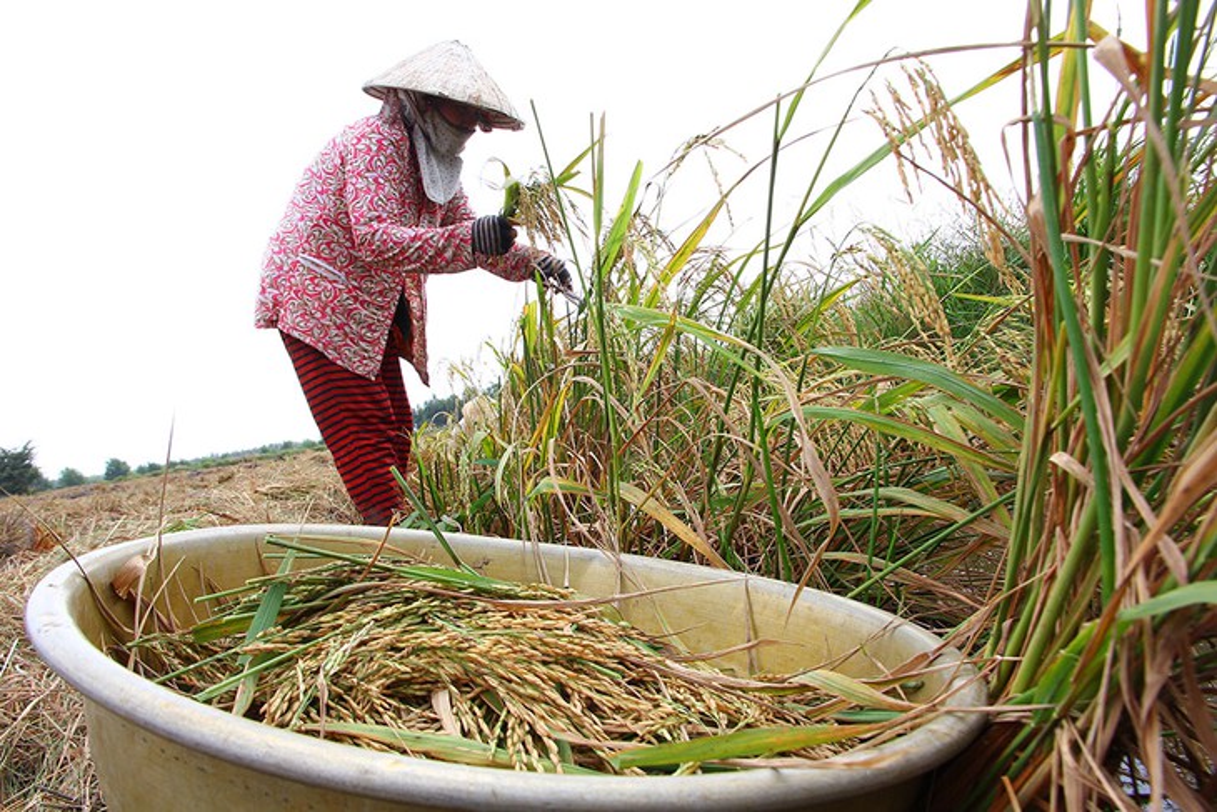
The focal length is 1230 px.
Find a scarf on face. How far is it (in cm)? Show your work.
Position in the image: (434, 147)
Edges: (407, 90), (450, 199)
Apparent size = √((450 - 407)² + (199 - 90)²) = 117 px
True size ≈ 32.6 cm
Distance = focal length × true size / apparent size = 1230 × 32.6 / 117 = 342.7 cm
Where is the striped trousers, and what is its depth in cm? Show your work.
Position in the image: (359, 426)
Edges: (299, 339), (392, 517)
Apparent size = √((392 - 299)² + (517 - 339)²) = 201 px
True size ≈ 56.6 cm
Distance = focal length × true size / apparent size = 1230 × 56.6 / 201 = 346.4 cm
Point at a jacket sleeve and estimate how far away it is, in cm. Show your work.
Position in the image: (395, 212)
Edges: (349, 140), (439, 272)
Apparent size = √((439 - 349)² + (272 - 140)²) = 160 px
True size ≈ 42.3 cm
Distance = focal length × true size / apparent size = 1230 × 42.3 / 160 = 325.2 cm
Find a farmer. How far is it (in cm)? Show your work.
Position in the image: (385, 259)
Edges: (355, 506), (445, 42)
Apparent size = √((445 - 355)² + (506 - 42)²) = 473 px
True size ≈ 130.7 cm
Distance = focal length × true size / apparent size = 1230 × 130.7 / 473 = 339.9 cm
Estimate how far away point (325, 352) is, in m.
3.415
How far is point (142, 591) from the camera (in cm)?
206.6
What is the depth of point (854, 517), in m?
2.315
